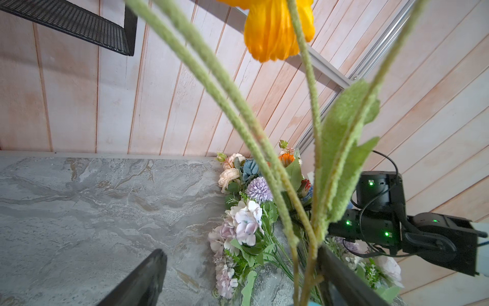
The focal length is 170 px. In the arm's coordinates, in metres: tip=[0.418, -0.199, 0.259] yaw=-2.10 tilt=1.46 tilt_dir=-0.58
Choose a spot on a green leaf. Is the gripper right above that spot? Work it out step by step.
Green leaf: pixel (247, 290)
Where the gripper would land: below the picture
Offset right in the picture ≈ 0.110 m
Offset up in the picture ≈ 0.071 m
Picture right, in the arm's axes = (cos(yaw), sin(yaw)) = (cos(-2.10), sin(-2.10)) = (-0.505, -0.863)
Picture up, in the arm's axes = (-sin(yaw), cos(yaw)) = (0.863, -0.505)
Move = offset right · picture right + offset up · picture up = 0.110 · (-0.505, -0.863) + 0.071 · (0.863, -0.505) = (0.006, -0.131) m
Target = tip + move = (0.418, -0.199) + (0.006, -0.131) = (0.424, -0.330) m
Length of the move = √(0.006² + (-0.131)²) = 0.131 m
Lined up (within 0.02 m)? 0.131 ≥ 0.02, so no
